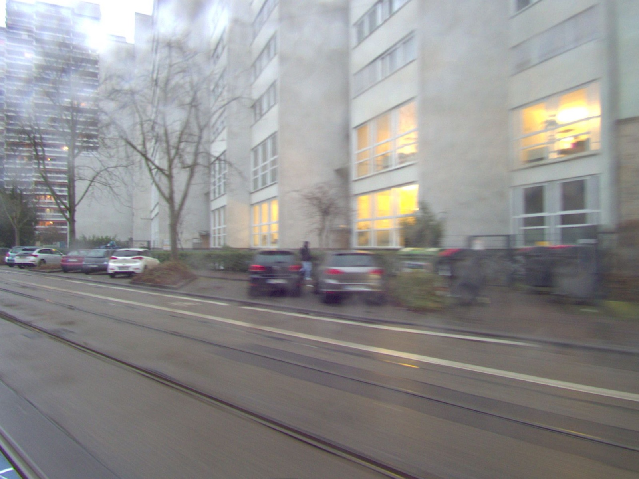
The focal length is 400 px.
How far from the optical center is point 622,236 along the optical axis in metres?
9.53

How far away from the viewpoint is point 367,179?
21.3 meters

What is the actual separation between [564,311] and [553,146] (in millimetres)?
11213

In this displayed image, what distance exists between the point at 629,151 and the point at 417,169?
703 centimetres

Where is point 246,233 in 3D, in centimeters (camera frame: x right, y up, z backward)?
(-500, 38, -2698)

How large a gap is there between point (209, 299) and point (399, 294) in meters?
5.67

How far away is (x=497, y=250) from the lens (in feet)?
63.9

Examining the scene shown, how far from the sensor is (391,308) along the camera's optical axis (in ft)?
34.4

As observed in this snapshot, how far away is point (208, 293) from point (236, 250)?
13.4 meters

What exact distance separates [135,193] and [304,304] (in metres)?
35.8

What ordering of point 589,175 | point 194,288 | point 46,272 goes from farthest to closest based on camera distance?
point 46,272 > point 589,175 > point 194,288

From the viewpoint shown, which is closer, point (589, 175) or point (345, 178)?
point (589, 175)

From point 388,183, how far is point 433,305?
1090cm

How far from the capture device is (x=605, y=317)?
8.59 meters

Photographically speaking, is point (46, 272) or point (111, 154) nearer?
point (46, 272)

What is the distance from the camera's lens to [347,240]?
79.5ft

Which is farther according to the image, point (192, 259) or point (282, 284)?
point (192, 259)

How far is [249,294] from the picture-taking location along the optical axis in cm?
1217

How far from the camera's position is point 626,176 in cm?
1340

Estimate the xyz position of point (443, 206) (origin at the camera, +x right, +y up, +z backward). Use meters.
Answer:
(5.45, 1.44, -18.11)

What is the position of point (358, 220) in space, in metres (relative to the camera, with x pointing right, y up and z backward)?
(2.13, 1.04, -22.36)

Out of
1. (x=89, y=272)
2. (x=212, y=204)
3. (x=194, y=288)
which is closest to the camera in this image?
(x=194, y=288)

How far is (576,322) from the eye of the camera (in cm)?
818
